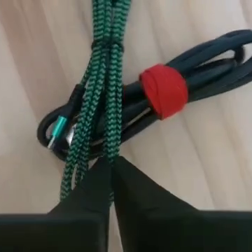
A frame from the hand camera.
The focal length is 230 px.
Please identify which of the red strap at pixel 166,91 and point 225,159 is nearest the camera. the red strap at pixel 166,91
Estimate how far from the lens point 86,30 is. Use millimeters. 137 mm
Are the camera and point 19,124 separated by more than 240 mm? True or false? false
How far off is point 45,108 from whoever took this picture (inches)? 5.3 in
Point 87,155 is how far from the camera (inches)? 4.6 in
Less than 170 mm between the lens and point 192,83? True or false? true
